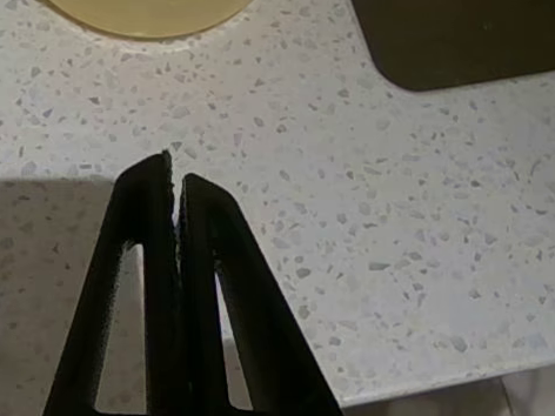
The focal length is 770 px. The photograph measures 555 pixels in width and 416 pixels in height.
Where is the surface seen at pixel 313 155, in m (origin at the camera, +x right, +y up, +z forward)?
(0.011, 0.018, 0.276)

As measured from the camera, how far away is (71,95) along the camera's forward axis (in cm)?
25.9

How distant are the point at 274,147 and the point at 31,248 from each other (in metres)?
0.091

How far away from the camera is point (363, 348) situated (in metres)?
0.259

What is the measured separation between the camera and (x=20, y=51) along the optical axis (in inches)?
10.25

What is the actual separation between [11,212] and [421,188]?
14.1 centimetres

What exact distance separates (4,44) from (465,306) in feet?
0.595

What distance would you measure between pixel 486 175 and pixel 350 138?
48 mm

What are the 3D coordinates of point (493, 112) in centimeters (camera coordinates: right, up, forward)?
(7.5, 3.4, 30.0)

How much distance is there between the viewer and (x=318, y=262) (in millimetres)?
264

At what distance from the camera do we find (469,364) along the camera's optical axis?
10.55 inches

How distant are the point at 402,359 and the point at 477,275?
40mm

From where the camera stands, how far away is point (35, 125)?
0.252 metres

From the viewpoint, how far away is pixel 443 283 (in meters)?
0.273

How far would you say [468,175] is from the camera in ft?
0.946

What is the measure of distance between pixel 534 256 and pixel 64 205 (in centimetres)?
16.1

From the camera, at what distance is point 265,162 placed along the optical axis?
27.0 cm

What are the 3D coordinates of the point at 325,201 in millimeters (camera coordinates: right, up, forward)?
(15, 2, 271)
